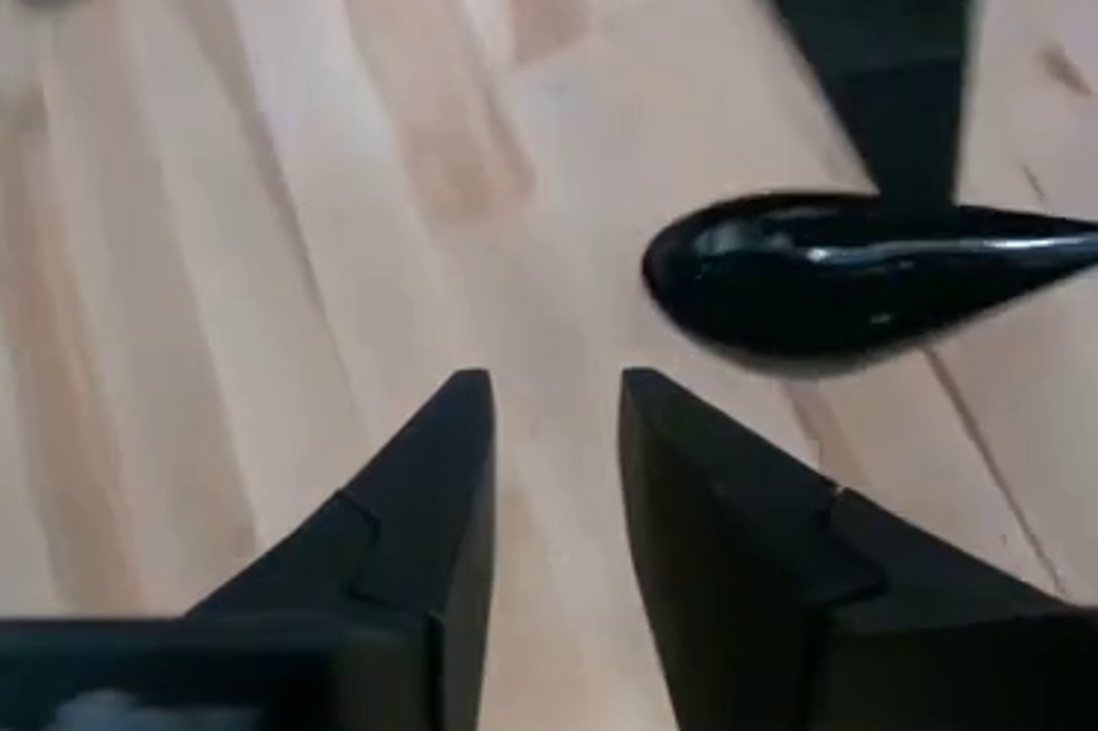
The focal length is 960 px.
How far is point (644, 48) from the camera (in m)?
0.347
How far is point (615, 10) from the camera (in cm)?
35.5
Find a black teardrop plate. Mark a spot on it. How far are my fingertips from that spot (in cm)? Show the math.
Where the fingertips would meet: pixel (578, 419), depth ≈ 10.9 cm
Black teardrop plate: pixel (805, 280), depth ≈ 18.4 cm
Forward = object depth - fingertip depth = 18.4 - 10.9 = 7.5 cm
Right of the fingertips ≈ 5.1 cm
Down from the fingertips ≈ -1.4 cm
Total distance = √(forward² + right² + down²) = √(7.5² + 5.1² + (-1.4)²) = 9.2 cm
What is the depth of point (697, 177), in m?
0.327
